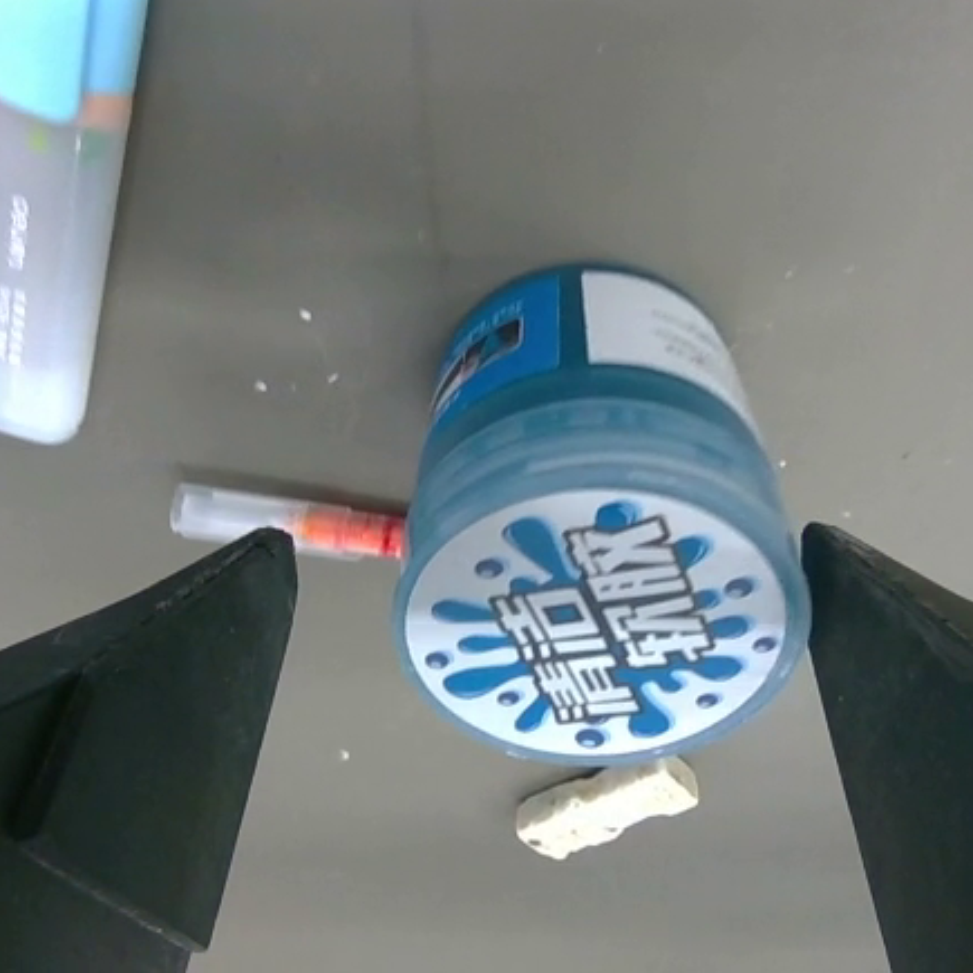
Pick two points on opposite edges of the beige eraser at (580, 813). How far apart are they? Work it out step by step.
Real size: about 5.7 cm
Opposite edges: (520, 836), (692, 773)
Size in pixels = sqrt((692 - 520)^2 + (836 - 773)^2) = 183 px
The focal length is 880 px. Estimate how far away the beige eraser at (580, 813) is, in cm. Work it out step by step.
Depth = focal length * real size / size in pixels = 880 * 5.7 / 183 = 27.4 cm
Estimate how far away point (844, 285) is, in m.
0.175
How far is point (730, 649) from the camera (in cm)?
13.5
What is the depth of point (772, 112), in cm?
15.7
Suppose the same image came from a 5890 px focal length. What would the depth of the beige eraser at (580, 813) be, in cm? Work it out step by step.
Depth = focal length * real size / size in pixels = 5890 * 5.7 / 183 = 183.5 cm
